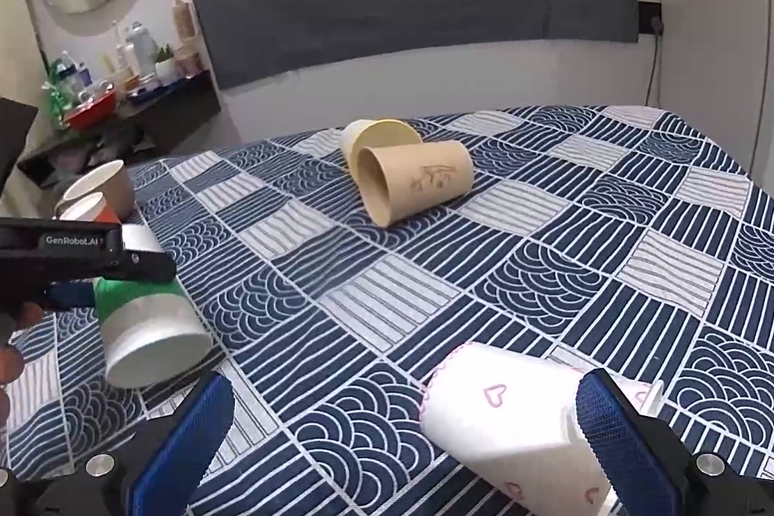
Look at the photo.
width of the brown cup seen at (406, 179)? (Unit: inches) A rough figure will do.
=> approx. 2 inches
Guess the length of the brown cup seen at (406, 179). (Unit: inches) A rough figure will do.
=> approx. 4 inches
